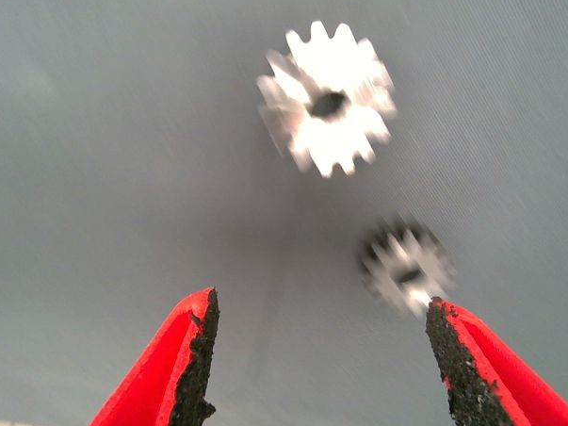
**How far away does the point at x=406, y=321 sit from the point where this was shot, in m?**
Roughly 0.220 metres.

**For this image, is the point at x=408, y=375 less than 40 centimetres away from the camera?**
Yes.

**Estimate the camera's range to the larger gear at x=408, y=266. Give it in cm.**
Roughly 17.7 centimetres.

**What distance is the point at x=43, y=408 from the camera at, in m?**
Roughly 0.254 metres.

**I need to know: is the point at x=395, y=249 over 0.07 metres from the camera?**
Yes.

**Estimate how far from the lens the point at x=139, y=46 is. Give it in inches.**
Roughly 6.3 inches.

